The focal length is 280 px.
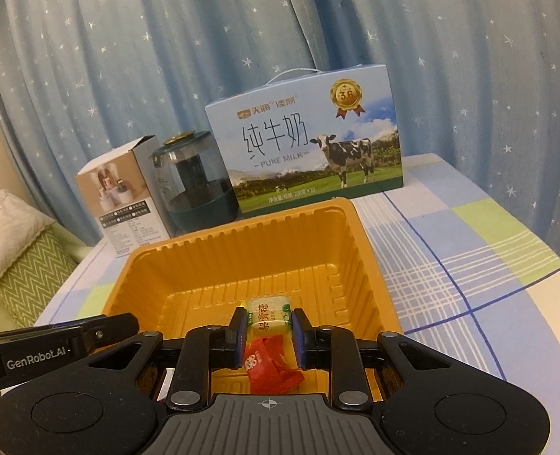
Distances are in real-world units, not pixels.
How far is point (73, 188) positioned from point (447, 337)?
1318 mm

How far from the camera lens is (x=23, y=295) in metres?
0.756

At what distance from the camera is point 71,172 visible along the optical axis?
3.145ft

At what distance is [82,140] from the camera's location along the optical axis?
0.899 meters

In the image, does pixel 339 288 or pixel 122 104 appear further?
pixel 122 104

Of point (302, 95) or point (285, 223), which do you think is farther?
point (302, 95)

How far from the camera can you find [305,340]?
0.320 feet

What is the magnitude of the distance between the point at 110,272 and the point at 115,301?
233 mm

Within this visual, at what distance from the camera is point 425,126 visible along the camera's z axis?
1.841 ft

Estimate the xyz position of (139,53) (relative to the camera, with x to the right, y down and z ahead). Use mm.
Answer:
(-381, -492, 623)

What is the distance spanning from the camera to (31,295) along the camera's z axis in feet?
2.562

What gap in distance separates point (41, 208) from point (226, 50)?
3.949 ft

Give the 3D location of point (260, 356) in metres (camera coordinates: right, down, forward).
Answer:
(-0.014, 0.092, 0.191)

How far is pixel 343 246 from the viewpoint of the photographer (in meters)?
0.288

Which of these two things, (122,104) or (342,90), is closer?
(342,90)

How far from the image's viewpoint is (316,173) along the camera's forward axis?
43.7cm

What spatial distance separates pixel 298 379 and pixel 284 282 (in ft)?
0.468

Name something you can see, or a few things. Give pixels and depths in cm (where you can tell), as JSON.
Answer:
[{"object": "yellow-green candy", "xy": [268, 314], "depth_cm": 13.8}, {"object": "red candy wrapper", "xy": [269, 368], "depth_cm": 18.1}, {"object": "green cushion", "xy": [21, 273]}]
